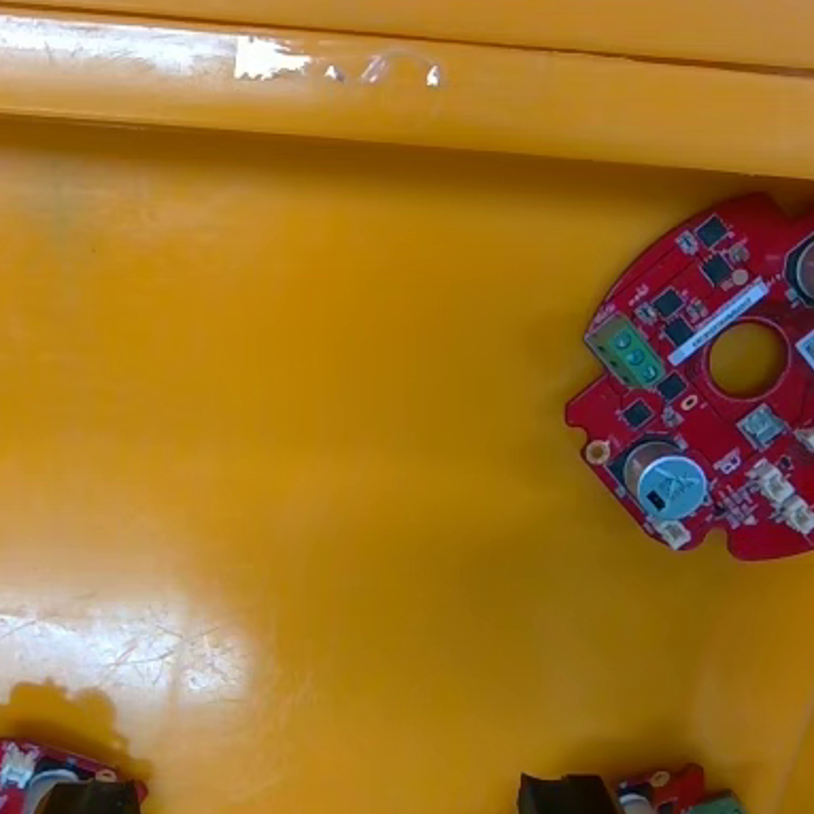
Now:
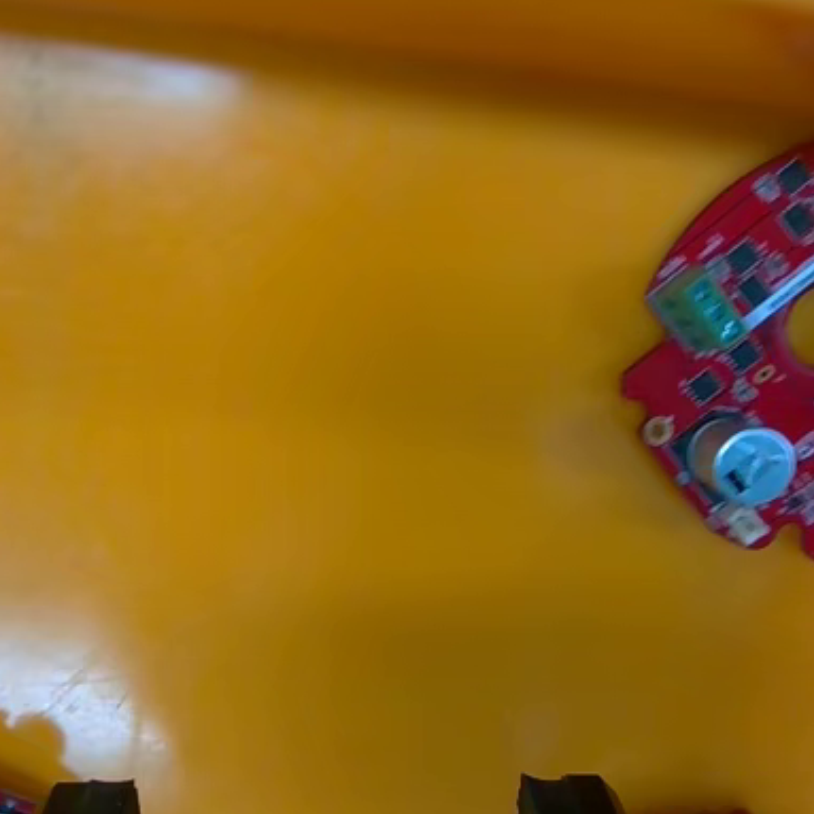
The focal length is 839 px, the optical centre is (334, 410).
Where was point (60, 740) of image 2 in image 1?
[110, 710]
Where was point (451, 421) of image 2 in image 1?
[421, 447]
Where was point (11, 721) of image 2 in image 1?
[70, 695]
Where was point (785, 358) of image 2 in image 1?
[708, 387]
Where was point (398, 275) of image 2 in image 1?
[368, 329]
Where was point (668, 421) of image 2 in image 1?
[606, 445]
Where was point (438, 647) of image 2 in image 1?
[420, 631]
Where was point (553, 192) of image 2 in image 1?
[499, 254]
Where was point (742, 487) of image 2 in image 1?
[661, 505]
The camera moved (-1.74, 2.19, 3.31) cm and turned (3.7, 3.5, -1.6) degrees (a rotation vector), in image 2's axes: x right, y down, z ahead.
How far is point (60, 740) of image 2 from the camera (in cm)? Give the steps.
In image 1: (110, 710)
Lens distortion: small
Corrected for the turn = (110, 710) rotated by (-3.7, -3.5, 1.6) degrees = (38, 772)
Disparity in y = 772 − 740 = 32 px
Pixels from centre = 772 − 410 = 362 px
Depth = (focal length × move down − pixels from centre × move ahead) / disparity = (839 × 2.19 − 362 × 3.31) / 32 = (1837.41 − 1198.22) / 32 = 639.19 / 32 = 20.0 cm
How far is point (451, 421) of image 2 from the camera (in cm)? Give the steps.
In image 1: (421, 447)
Lens distortion: small
Corrected for the turn = (421, 447) rotated by (-3.7, -3.5, 1.6) degrees = (368, 503)
Disparity in x = 368 − 451 = -83 px
Pixels from centre = 368 − 334 = 34 px
Depth = (focal length × move right − pixels from centre × move ahead) / disparity = (839 × (-1.74) − 34 × 3.31) / (-83) = (-1459.86 − 112.54) / (-83) = -1572.4 / (-83) = 18.9 cm
